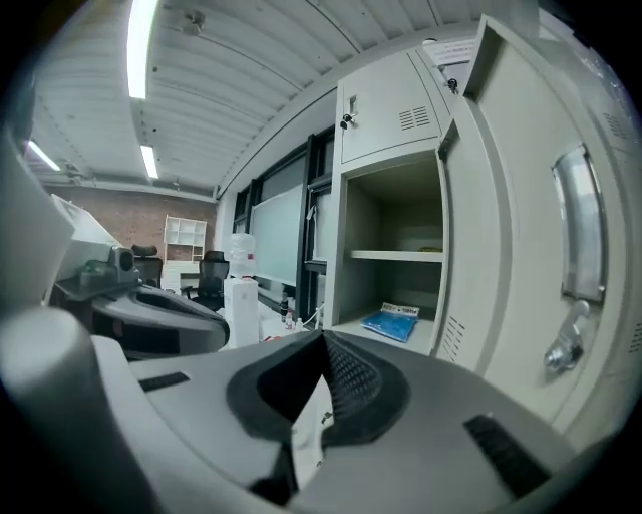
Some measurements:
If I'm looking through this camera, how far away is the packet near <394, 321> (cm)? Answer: Looks like 39.9 cm.
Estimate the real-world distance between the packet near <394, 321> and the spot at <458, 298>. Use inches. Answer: They're about 9.7 in apart.
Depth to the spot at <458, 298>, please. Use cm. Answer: Around 18.7 cm.
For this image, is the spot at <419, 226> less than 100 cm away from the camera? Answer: Yes.
